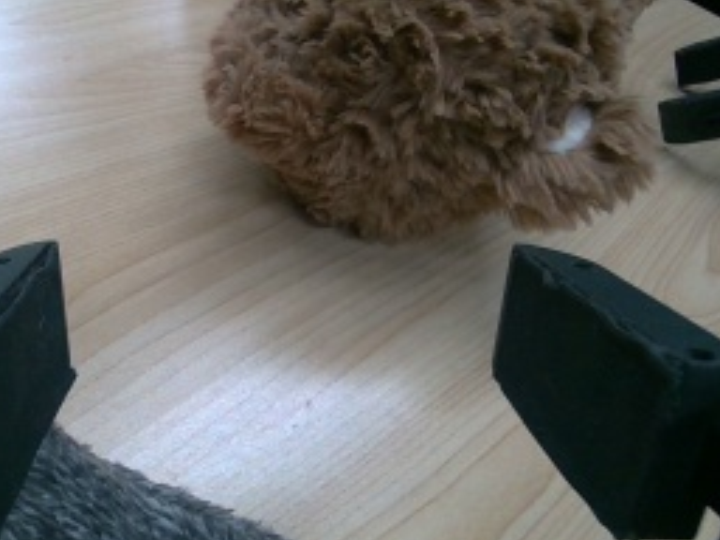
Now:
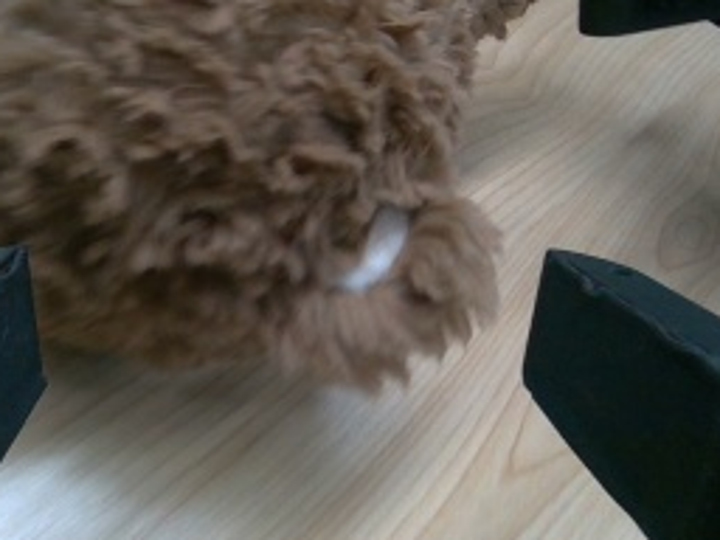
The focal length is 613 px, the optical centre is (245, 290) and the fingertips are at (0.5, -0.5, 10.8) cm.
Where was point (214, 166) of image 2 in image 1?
[490, 51]
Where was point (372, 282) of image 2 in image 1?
[571, 148]
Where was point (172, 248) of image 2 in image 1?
[455, 105]
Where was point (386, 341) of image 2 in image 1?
[583, 182]
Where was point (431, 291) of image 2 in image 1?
[617, 149]
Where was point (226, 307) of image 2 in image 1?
[471, 159]
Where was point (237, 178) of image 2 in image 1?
[502, 61]
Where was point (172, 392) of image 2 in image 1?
[382, 262]
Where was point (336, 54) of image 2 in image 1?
out of view
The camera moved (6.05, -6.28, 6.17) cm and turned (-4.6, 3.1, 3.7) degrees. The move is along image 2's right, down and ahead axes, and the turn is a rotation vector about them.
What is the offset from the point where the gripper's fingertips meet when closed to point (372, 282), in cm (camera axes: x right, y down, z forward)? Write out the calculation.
Same point in image 1: (571, 148)
Lens distortion: small
Without the rotation = (571, 148) rotated by (4.6, -3.1, -3.7) degrees = (525, 80)
Shift in y = 80 - 282 = -202 px
Pixels from centre = 80 - 290 = -210 px
Depth = (focal length × move down - pixels from centre × move ahead) / shift = (613 × (-6.28) - (-210) × 6.17) / (-202) = (-3849.64 - (-1295.7)) / (-202) = -2553.94 / (-202) = 12.6 cm
Right of the camera = (x - centre x) × depth / focal length = (372 - 245) × 12.6 / 613 = 2.6 cm
Down from the camera = (y - centre y) × depth / focal length = (282 - 290) × 12.6 / 613 = -0.2 cm
From the fingertips = (right, down, depth) - fingertips = (2.6, -0.2, 12.6) - (0.5, -0.5, 10.8) = (2.1, 0.3, 1.8) cm
Would closing now pinch that exact spot? no
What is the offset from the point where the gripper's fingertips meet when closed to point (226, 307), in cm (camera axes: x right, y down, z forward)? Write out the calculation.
Same point in image 1: (471, 159)
Lens distortion: small
Without the rotation = (471, 159) rotated by (4.6, -3.1, -3.7) degrees = (428, 96)
Shift in y = 96 - 307 = -211 px
Pixels from centre = 96 - 290 = -194 px
Depth = (focal length × move down - pixels from centre × move ahead) / shift = (613 × (-6.28) - (-194) × 6.17) / (-211) = (-3849.64 - (-1196.98)) / (-211) = -2652.66 / (-211) = 12.6 cm
Right of the camera = (x - centre x) × depth / focal length = (226 - 245) × 12.6 / 613 = -0.4 cm
Down from the camera = (y - centre y) × depth / focal length = (307 - 290) × 12.6 / 613 = 0.3 cm
From the fingertips = (right, down, depth) - fingertips = (-0.4, 0.3, 12.6) - (0.5, -0.5, 10.8) = (-0.9, 0.8, 1.8) cm
Would closing now pinch that exact spot? maybe
